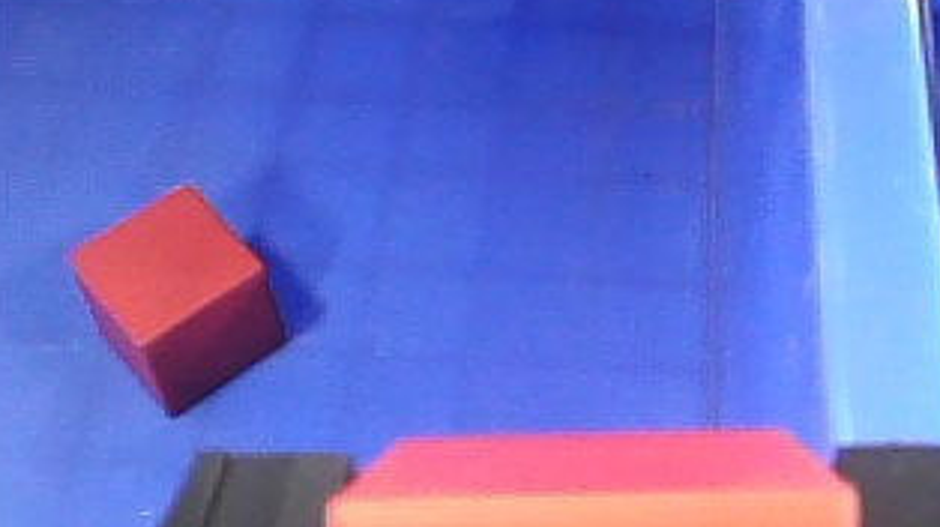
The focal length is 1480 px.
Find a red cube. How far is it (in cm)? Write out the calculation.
Pixel: (178, 291)
Opposite edges: (130, 216), (236, 376)
Apparent size = sqrt((236 - 130)^2 + (376 - 216)^2) = 192 px
Real size ≈ 4.9 cm
Distance from the camera = focal length * real size / apparent size = 1480 * 4.9 / 192 = 37.8 cm
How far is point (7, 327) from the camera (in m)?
0.40
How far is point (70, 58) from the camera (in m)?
0.46
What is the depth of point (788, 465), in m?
0.10
